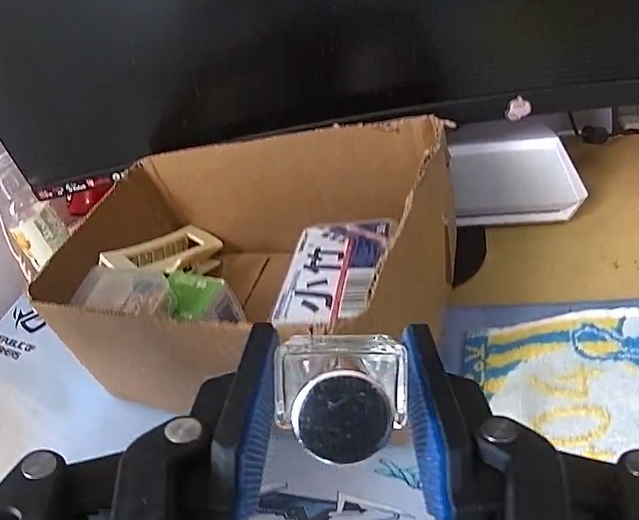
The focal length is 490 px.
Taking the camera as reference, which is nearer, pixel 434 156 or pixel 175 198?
pixel 434 156

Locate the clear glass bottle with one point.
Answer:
(341, 384)

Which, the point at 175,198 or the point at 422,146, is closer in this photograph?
the point at 422,146

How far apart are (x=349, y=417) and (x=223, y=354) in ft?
0.350

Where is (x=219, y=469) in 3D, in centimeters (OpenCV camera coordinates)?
(-1.6, 3.4, 7.2)

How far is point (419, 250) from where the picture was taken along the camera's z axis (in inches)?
8.42

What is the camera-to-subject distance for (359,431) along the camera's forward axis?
10.2 centimetres

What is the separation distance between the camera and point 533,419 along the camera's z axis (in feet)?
0.716

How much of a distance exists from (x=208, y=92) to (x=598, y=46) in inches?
9.89

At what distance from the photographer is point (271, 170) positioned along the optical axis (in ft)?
1.059

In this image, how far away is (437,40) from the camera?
0.252 meters

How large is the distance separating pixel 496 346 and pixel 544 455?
20.3 centimetres

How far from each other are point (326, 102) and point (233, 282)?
15.8cm

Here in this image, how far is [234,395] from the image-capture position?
8.9 cm

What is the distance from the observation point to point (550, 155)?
28.9cm

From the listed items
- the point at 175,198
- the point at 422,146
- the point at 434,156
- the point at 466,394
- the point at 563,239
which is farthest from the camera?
the point at 175,198

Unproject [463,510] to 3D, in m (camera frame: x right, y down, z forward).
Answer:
(0.022, 0.039, 0.066)

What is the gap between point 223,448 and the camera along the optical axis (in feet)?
0.244
